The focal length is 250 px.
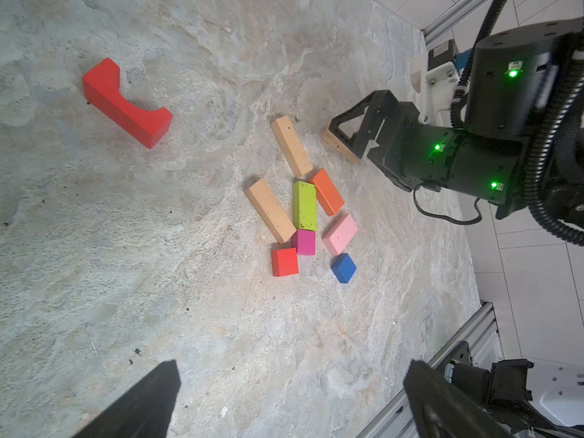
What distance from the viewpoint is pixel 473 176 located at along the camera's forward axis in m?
0.231

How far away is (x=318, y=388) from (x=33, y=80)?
40.9cm

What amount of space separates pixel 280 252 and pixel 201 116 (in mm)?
170

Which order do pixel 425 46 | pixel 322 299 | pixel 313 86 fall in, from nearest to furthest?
pixel 322 299, pixel 313 86, pixel 425 46

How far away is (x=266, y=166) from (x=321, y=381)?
274 millimetres

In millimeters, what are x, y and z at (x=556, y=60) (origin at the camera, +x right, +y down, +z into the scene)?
(172, -96, 165)

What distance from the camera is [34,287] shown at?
0.180 metres

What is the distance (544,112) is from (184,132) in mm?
310

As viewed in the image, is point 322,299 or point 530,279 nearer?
point 322,299

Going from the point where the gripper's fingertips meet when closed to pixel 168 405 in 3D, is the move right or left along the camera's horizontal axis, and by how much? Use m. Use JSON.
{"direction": "left", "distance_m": 0.042}

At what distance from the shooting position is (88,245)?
0.203 metres

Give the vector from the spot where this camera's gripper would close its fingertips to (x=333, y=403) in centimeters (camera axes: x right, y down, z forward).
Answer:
(5.6, 17.6, 22.6)

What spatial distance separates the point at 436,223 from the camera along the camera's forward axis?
0.567 metres

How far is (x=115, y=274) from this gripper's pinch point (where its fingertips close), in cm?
19.4

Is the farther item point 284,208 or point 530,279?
point 530,279

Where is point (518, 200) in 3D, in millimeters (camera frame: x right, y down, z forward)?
(200, -14, 217)

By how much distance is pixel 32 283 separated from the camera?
0.591 feet

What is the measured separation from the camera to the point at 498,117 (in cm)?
19.2

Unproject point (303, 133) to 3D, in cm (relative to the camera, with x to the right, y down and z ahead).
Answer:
(1.6, -11.8, 37.0)

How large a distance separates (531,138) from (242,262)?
27.8cm

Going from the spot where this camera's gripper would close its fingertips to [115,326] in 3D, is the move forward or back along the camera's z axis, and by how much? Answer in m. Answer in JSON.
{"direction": "forward", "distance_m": 0.112}

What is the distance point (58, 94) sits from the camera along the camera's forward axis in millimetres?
211

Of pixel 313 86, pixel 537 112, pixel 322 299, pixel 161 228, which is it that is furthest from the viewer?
pixel 313 86

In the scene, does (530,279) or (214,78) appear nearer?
(214,78)

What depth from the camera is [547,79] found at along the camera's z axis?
170 mm

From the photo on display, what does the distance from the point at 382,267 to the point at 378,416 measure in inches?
8.46

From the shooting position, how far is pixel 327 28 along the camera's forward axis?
1.456 ft
